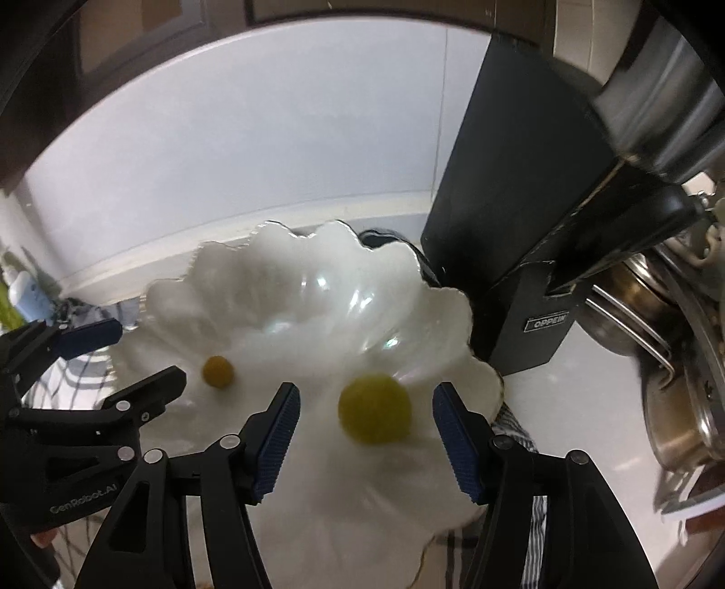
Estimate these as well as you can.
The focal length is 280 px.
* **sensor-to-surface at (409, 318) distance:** 0.20 metres
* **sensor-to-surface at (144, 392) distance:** 0.09 metres
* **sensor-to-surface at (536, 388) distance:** 0.20 metres
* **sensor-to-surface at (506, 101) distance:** 0.10 metres
